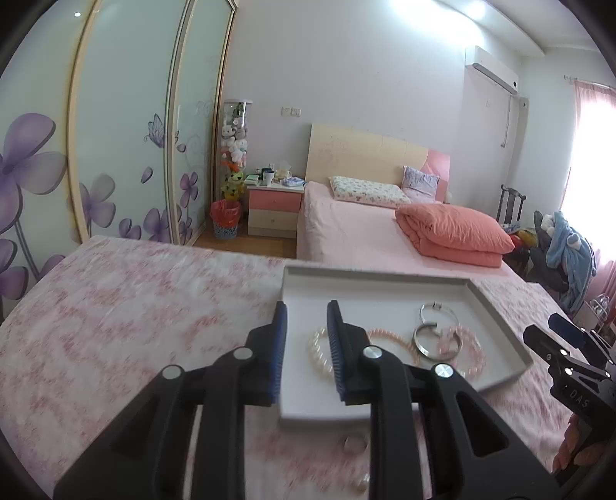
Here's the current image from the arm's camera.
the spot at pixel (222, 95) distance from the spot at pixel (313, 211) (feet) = 4.7
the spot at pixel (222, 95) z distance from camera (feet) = 5.7
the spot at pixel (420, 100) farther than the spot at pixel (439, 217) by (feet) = 2.2
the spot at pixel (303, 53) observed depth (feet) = 5.2
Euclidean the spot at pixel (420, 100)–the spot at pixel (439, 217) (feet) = 5.0
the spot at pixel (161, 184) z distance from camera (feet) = 3.9
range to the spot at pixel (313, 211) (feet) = 5.0
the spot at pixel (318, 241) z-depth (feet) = 3.8
